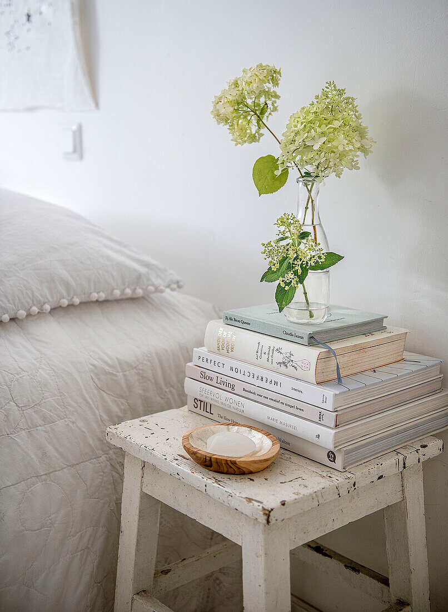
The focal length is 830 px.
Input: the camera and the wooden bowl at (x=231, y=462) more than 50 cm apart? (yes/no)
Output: yes
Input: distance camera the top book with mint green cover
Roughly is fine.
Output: 101 cm
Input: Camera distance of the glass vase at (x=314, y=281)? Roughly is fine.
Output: 107 cm
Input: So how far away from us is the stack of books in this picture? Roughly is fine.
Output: 99 cm
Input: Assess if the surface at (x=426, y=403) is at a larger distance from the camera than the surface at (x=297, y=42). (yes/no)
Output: no
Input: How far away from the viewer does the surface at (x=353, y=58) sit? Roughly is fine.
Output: 118 cm
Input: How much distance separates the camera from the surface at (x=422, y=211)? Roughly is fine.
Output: 113 cm
